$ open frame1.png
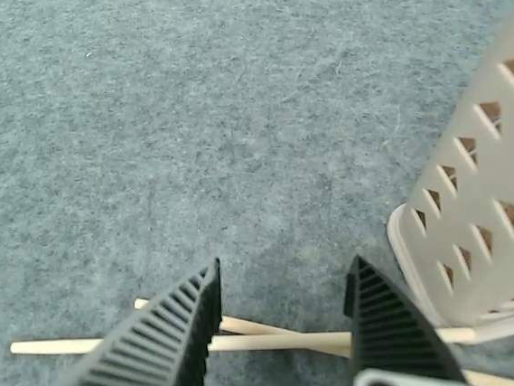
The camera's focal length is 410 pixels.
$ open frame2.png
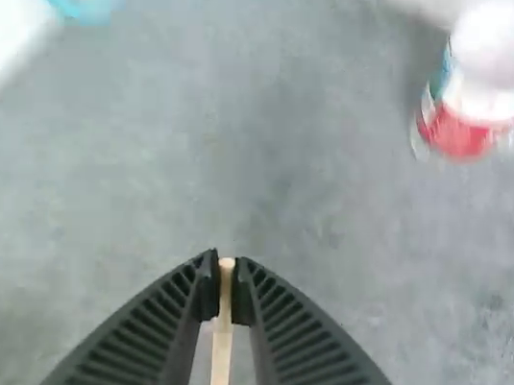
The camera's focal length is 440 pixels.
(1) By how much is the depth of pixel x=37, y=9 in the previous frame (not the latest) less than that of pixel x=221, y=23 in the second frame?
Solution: 20.4cm
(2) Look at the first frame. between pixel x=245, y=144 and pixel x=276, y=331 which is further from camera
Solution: pixel x=245, y=144
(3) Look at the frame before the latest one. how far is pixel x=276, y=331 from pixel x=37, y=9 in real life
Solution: about 22.5cm
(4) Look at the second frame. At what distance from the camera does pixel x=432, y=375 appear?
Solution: about 32.1cm
